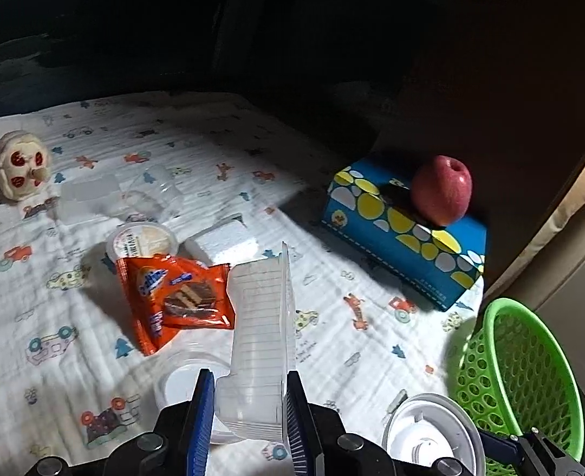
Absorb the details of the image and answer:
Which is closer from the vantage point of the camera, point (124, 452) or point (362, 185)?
point (124, 452)

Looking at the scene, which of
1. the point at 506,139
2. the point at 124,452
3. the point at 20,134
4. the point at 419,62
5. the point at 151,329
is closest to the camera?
the point at 124,452

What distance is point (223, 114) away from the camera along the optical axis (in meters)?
0.680

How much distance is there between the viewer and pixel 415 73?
46.4 centimetres

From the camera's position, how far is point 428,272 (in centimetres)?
40.5

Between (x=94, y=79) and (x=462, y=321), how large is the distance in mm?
752

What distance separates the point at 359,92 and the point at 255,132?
0.777 feet

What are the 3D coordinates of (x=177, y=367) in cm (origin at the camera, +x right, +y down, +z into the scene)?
(-9.3, 10.4, 24.6)

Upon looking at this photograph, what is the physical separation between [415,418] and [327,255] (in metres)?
0.252

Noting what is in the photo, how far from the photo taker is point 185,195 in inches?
16.70

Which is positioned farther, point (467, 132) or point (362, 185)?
point (467, 132)

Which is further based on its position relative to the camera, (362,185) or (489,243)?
(489,243)

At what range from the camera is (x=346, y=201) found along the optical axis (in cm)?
42.3

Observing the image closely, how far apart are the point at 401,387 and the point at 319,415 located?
0.255m

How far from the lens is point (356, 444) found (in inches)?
2.84

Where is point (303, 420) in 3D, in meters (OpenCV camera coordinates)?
(0.004, 0.051, 0.085)

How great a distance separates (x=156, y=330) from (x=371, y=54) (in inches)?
25.46

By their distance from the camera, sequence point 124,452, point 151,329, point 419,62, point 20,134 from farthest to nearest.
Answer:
point 419,62 > point 20,134 > point 151,329 > point 124,452

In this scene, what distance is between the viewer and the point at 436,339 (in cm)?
36.8

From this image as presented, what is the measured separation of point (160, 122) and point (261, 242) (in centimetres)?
35.7

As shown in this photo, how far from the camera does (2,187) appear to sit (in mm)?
290

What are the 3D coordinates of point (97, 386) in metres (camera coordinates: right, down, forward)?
(-0.150, 0.111, 0.208)

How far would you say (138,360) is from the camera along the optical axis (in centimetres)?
23.9
